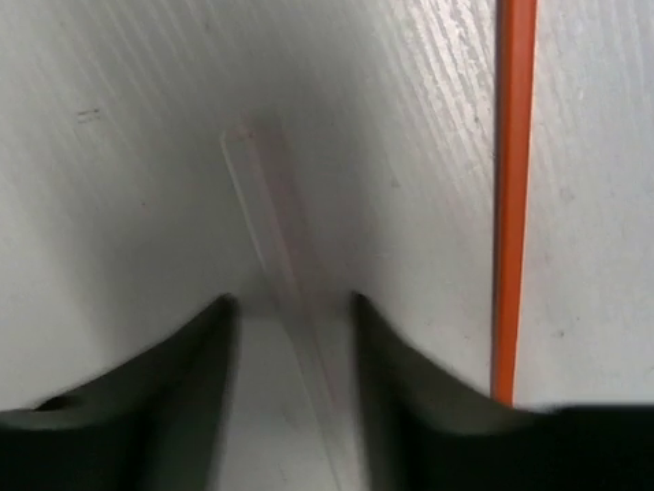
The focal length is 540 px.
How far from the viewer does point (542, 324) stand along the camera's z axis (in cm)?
15.0

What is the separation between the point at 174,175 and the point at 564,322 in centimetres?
11.3

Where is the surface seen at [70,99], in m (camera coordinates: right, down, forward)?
(-0.063, -0.036, 0.129)

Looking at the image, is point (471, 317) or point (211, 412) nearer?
point (211, 412)

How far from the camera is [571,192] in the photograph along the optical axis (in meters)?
0.136

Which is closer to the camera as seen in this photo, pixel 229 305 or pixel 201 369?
pixel 201 369

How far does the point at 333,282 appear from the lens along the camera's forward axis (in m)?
0.146

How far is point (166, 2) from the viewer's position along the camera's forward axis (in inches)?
4.74

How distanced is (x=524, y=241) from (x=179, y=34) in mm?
100

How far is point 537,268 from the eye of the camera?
0.472ft

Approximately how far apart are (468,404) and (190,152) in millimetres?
92

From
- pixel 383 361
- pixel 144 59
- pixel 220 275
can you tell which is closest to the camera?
pixel 383 361

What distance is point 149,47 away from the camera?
4.89 inches

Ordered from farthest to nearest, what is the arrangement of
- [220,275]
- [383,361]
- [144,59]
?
[220,275] → [144,59] → [383,361]

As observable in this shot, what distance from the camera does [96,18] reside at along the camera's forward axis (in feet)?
0.400

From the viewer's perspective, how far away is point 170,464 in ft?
0.260

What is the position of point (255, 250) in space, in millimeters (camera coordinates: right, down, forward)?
(-19, 1, 144)

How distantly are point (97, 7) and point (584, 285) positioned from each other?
141 mm

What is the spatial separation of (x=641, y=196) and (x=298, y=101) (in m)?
0.089

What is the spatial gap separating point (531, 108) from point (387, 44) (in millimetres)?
37

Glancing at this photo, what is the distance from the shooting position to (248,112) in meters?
0.130

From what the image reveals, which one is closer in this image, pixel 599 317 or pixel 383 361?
pixel 383 361

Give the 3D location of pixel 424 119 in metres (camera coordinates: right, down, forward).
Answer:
(0.023, -0.030, 0.129)
